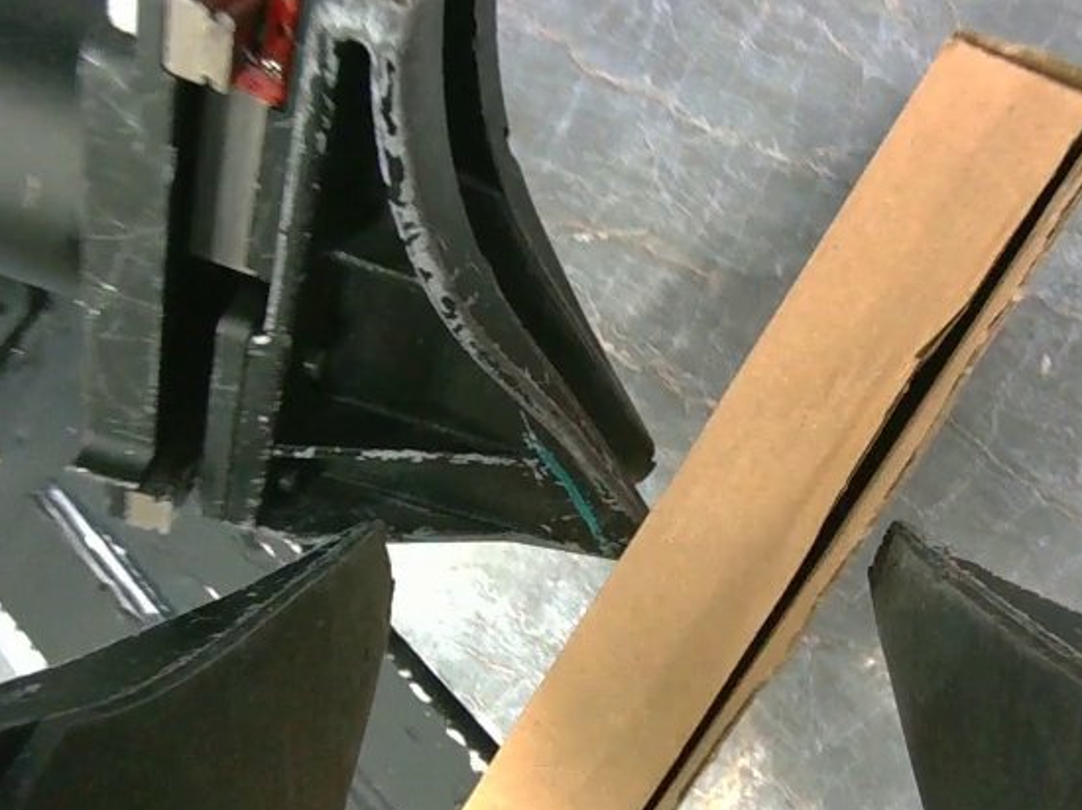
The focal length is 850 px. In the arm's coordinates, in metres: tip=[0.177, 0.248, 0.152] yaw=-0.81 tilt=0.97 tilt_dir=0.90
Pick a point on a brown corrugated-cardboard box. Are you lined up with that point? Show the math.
Brown corrugated-cardboard box: at (994, 154)
Going straight down, the gripper lands at: (644, 535)
Offset right in the image ≈ 0.063 m
Offset up in the image ≈ 0.067 m
Image right, in the arm's axes = (cos(yaw), sin(yaw)) = (cos(-0.81), sin(-0.81)) = (0.689, -0.724)
Image up, in the arm's axes = (-sin(yaw), cos(yaw)) = (0.724, 0.689)
Move = offset right · image right + offset up · image up = 0.063 · (0.689, -0.724) + 0.067 · (0.724, 0.689) = (0.092, 0.001) m
Target = tip + move = (0.177, 0.248) + (0.092, 0.001) = (0.269, 0.249) m
Distance to move = √(0.092² + 0.001²) = 0.092 m
Lined up (within 0.02 m)? 0.092 ≥ 0.02, so no
